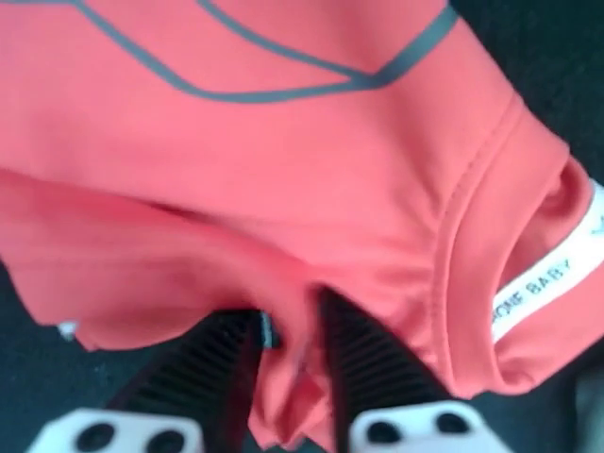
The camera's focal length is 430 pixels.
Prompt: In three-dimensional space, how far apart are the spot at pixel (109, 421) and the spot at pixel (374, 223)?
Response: Best guess: 77 mm.

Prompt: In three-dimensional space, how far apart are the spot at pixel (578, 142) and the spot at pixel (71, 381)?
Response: Best guess: 191 mm.

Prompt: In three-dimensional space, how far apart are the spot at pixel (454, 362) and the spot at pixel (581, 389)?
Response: Best guess: 68 mm.

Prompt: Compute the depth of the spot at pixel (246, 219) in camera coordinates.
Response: It's roughly 116 mm from the lens.

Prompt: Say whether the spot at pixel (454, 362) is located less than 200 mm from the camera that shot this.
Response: yep

